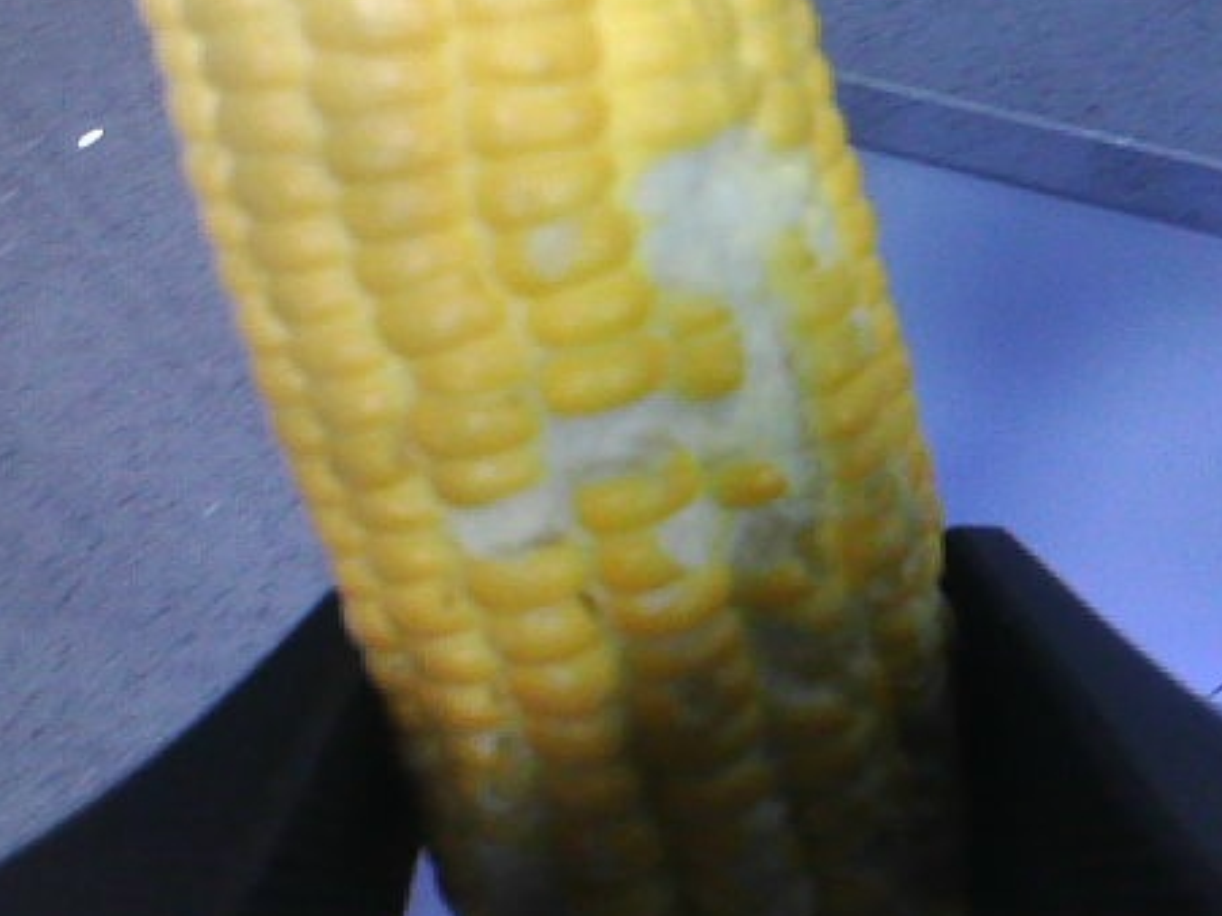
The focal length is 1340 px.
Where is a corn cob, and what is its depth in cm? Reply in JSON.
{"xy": [524, 169], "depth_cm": 8.2}
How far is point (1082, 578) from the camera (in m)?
0.774
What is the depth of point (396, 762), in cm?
10.0
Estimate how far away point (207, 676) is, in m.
0.434
